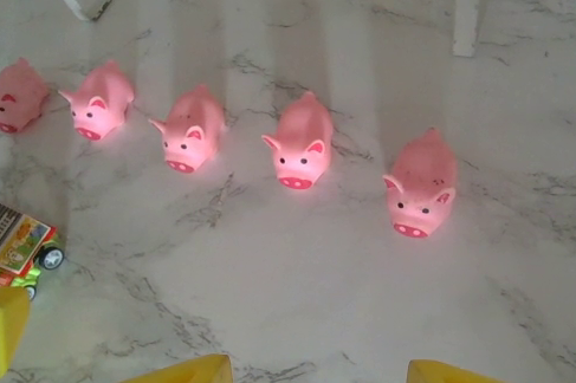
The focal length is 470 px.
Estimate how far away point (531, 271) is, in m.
0.206
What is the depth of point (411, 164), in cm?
21.4
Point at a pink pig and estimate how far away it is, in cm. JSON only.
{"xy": [17, 95], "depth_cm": 30.2}
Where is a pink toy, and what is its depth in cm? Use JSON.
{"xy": [421, 180], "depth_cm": 20.9}
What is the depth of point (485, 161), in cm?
23.5
